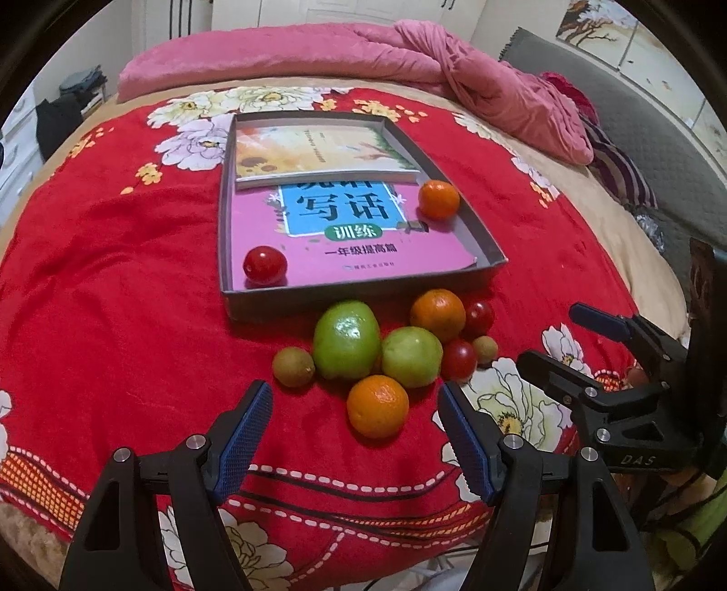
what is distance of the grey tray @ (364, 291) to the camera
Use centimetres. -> 18.5 centimetres
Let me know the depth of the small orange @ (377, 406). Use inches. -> 6.0 inches
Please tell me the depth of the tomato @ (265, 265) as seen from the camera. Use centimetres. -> 17.3 centimetres
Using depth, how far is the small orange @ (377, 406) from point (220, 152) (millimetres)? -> 330 millimetres
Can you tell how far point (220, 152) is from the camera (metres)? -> 0.273 metres
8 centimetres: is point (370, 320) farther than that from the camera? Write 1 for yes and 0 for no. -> 1
